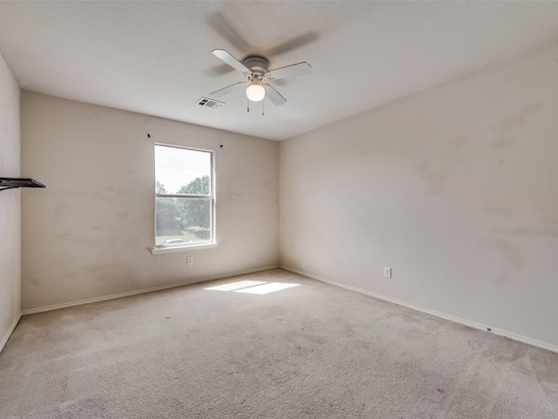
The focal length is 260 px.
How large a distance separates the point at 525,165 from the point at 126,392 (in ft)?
11.5

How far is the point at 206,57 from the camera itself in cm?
223

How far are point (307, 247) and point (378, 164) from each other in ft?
5.85

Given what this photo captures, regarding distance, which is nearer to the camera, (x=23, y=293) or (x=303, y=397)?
(x=303, y=397)

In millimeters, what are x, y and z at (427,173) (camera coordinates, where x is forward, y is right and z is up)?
(2934, 1612, 398)

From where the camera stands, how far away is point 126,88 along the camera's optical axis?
2764mm

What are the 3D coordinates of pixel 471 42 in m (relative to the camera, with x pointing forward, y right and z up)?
(2.11, 1.50, 1.31)

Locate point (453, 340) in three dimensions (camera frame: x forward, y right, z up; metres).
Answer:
(2.33, 1.51, -1.14)

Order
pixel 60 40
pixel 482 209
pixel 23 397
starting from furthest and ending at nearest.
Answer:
1. pixel 482 209
2. pixel 60 40
3. pixel 23 397

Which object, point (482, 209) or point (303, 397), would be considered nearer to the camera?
point (303, 397)

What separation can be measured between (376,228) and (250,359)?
2.21 meters

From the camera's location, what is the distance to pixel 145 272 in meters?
3.55

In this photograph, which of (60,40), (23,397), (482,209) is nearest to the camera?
(23,397)

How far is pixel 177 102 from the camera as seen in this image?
312 centimetres

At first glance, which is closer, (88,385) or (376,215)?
(88,385)

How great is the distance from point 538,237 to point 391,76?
190 cm

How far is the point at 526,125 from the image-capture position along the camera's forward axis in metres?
2.30

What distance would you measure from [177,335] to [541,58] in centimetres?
390

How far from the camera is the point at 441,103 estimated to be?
280 cm

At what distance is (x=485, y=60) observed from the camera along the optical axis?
2.37m

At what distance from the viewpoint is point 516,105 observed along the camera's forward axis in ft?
7.70

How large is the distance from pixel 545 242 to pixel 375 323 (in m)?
1.56

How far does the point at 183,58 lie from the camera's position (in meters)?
2.24
